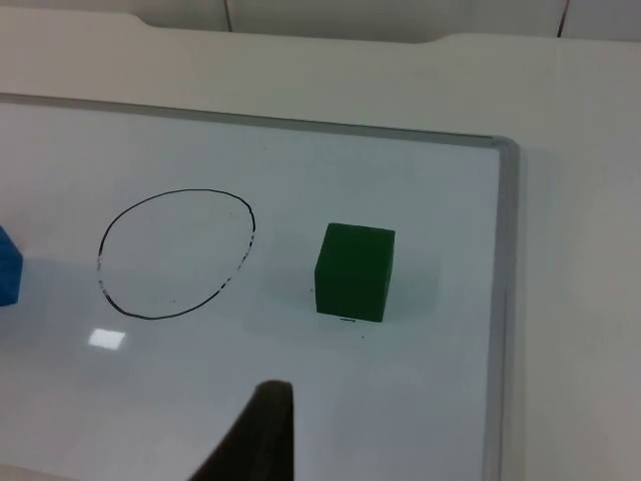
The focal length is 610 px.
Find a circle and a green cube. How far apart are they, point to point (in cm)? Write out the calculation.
Circle: at (175, 255), depth: about 49.7 cm
Green cube: at (355, 273), depth: about 40.8 cm
Offset in the image plane: about 14.1 cm
Depth offset = 49.7 - 40.8 = 8.9 cm
Distance = sqrt(offset in the image plane^2 + depth offset^2) = sqrt(14.1^2 + 8.9^2) = 16.7 cm
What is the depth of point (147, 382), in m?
0.421
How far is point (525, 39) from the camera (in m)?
0.684
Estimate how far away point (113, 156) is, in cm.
58.5
